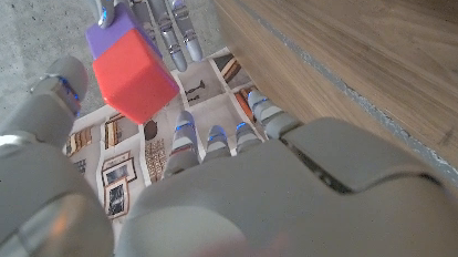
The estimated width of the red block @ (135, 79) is 4 cm.
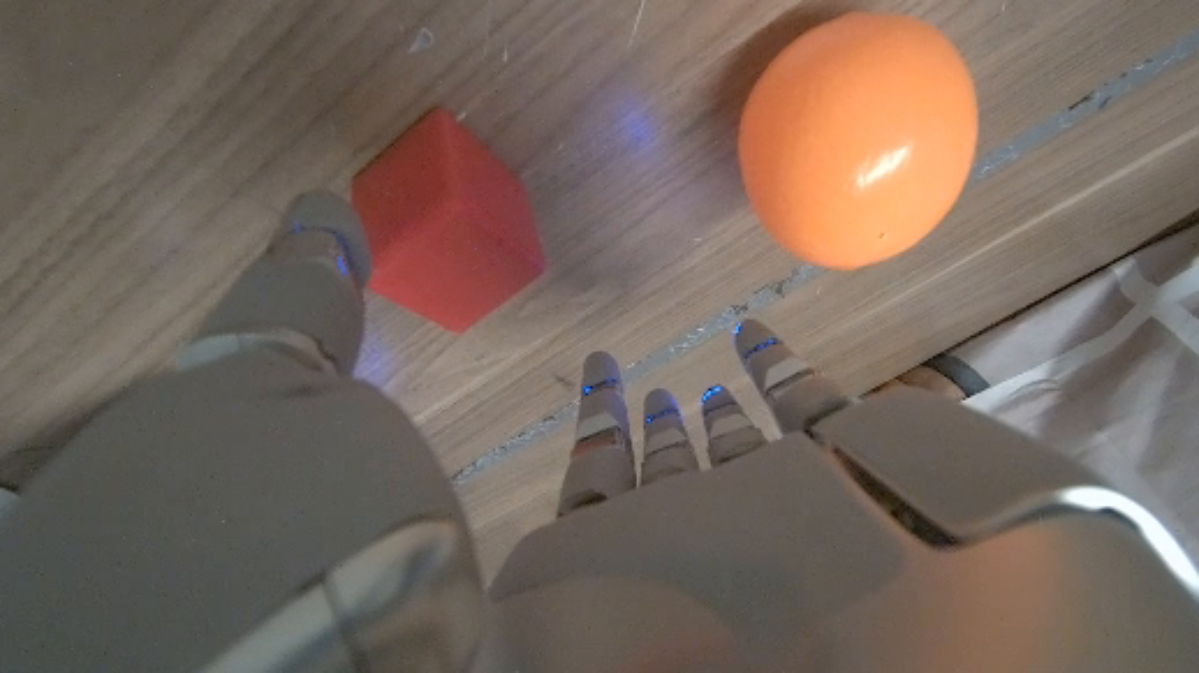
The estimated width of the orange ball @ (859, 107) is 7 cm.
